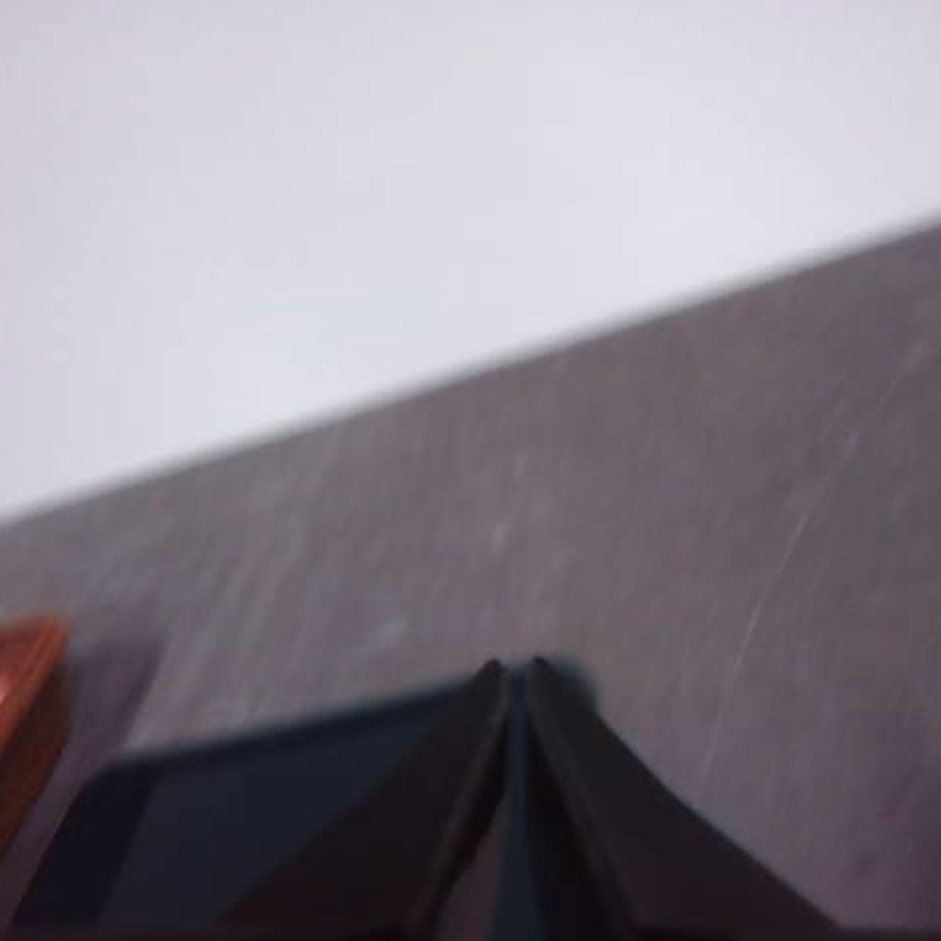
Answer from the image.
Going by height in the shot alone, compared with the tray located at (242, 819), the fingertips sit higher.
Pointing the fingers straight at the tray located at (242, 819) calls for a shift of 0.12 m to the left and 0.21 m down.
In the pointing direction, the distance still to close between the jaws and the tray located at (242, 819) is 0.21 m.
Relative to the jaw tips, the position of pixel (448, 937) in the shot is lower.
